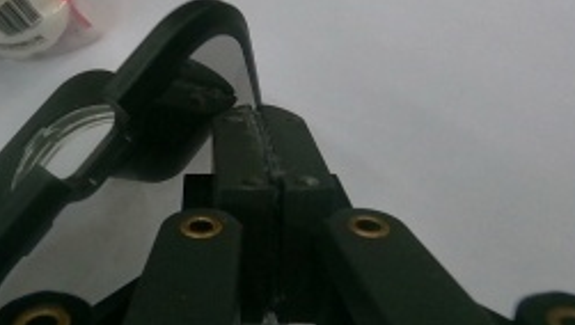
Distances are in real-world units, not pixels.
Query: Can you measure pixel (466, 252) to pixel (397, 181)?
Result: About 3.9 cm
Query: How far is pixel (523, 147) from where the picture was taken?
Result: About 22.6 cm
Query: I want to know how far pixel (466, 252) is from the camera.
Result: About 21.1 cm
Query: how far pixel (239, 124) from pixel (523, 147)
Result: About 15.2 cm
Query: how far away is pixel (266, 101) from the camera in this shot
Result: About 25.5 cm
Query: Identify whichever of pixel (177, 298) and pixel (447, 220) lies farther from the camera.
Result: Pixel (447, 220)
